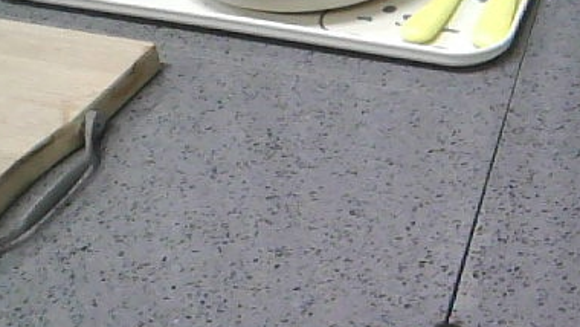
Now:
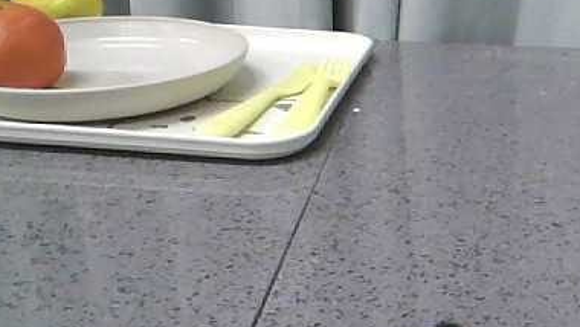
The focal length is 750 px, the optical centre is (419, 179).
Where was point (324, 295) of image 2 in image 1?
[522, 236]
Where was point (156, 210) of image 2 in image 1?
[371, 122]
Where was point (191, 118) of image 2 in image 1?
[392, 8]
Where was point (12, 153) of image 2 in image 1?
[242, 44]
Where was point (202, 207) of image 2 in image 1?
[409, 121]
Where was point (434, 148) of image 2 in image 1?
out of view
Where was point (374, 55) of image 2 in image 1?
out of view
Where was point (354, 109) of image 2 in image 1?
out of view
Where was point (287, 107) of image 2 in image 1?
out of view
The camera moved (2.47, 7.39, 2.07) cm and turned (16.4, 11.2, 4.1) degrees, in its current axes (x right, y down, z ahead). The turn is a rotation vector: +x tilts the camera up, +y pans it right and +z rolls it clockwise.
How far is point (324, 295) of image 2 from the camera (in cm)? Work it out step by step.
Same point in image 1: (522, 236)
Lens distortion: small
Corrected for the turn = (522, 236) rotated by (-16.4, -11.2, -4.1) degrees = (388, 459)
Shift in y = 459 - 295 = 164 px
Pixels from centre = 459 - 179 = 280 px
Depth = (focal length · move down - pixels from centre · move ahead) / shift = (750 · 7.39 - 280 · 2.07) / 164 = (5542.5 - 579.6) / 164 = 4962.9 / 164 = 30.3 cm
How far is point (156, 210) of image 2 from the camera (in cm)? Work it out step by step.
Same point in image 1: (371, 122)
Lens distortion: small
Corrected for the turn = (371, 122) rotated by (-16.4, -11.2, -4.1) degrees = (220, 351)
Shift in y = 351 - 210 = 141 px
Pixels from centre = 351 - 179 = 172 px
Depth = (focal length · move down - pixels from centre · move ahead) / shift = (750 · 7.39 - 172 · 2.07) / 141 = (5542.5 - 356.04) / 141 = 5186.46 / 141 = 36.8 cm
